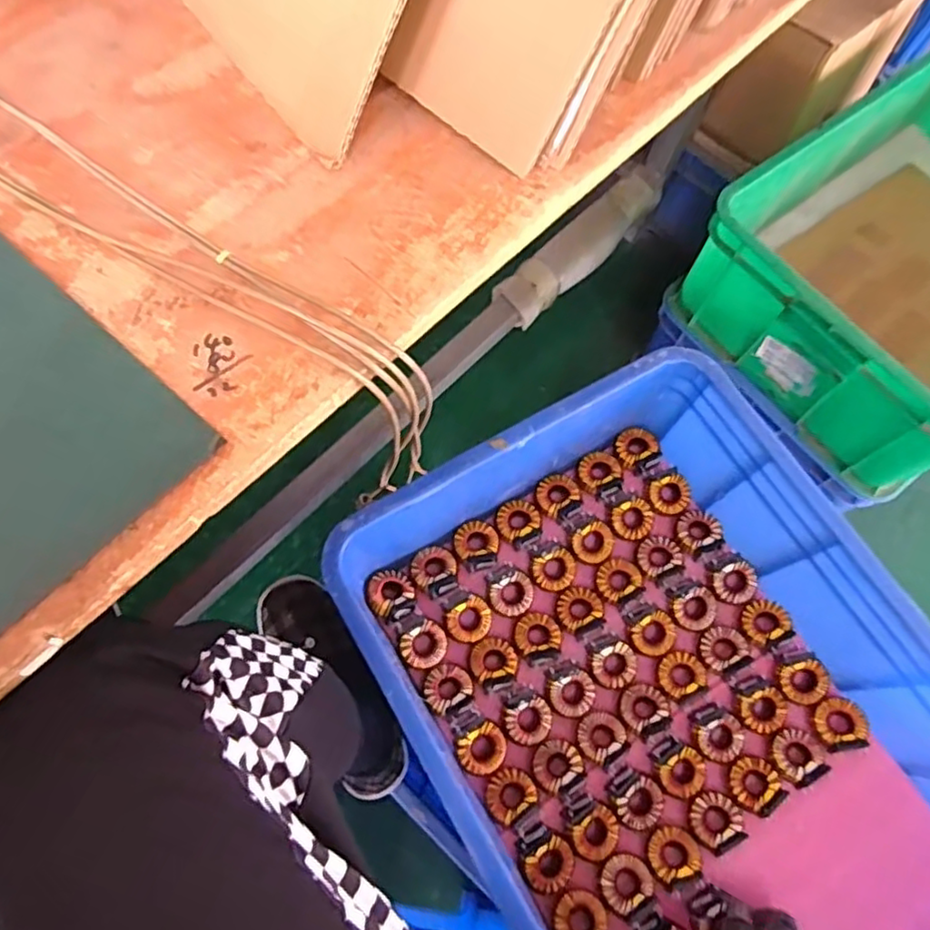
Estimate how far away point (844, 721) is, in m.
0.639
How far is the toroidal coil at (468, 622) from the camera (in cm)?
67.8
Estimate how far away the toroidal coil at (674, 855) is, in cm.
60.8
